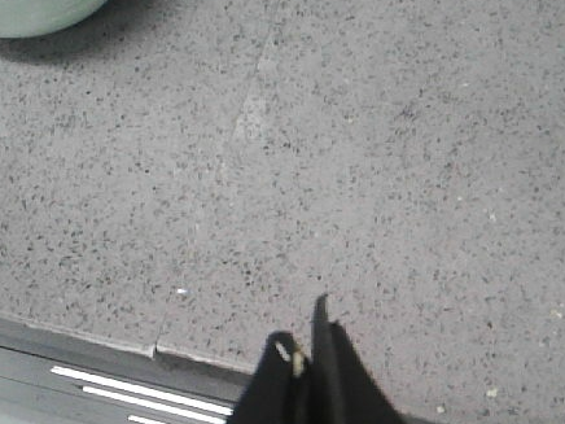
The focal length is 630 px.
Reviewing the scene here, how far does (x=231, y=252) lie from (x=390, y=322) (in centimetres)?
7.7

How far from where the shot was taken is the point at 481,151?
30.3 cm

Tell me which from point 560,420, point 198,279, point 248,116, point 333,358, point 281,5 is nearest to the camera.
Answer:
point 333,358

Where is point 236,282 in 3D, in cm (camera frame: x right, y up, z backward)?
(-2.0, -3.1, -28.2)

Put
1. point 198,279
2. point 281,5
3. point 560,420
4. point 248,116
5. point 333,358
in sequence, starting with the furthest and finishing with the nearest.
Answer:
point 281,5, point 248,116, point 198,279, point 560,420, point 333,358

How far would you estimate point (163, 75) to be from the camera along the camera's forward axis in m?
0.337

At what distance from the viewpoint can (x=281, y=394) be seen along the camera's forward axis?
89mm

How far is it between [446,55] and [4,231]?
0.771ft

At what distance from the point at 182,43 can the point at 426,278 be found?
18.2 centimetres

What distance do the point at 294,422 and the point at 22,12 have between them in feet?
0.924

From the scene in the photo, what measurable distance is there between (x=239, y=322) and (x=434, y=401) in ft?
0.285

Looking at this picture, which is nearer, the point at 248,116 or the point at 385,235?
the point at 385,235

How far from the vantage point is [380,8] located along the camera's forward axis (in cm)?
34.9

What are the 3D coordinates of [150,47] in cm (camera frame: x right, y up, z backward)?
(-7.1, 8.9, -34.6)

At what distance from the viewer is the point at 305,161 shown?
30.7 cm

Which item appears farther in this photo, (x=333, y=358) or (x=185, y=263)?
(x=185, y=263)

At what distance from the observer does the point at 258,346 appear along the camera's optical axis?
0.880 ft

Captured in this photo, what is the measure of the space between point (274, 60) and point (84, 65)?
0.330 ft

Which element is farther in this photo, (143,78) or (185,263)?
(143,78)

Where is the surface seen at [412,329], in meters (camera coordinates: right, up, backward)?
(0.055, -0.050, -0.267)

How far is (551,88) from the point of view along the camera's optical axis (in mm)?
317

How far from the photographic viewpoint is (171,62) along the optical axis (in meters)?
0.340

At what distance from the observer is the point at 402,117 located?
315mm
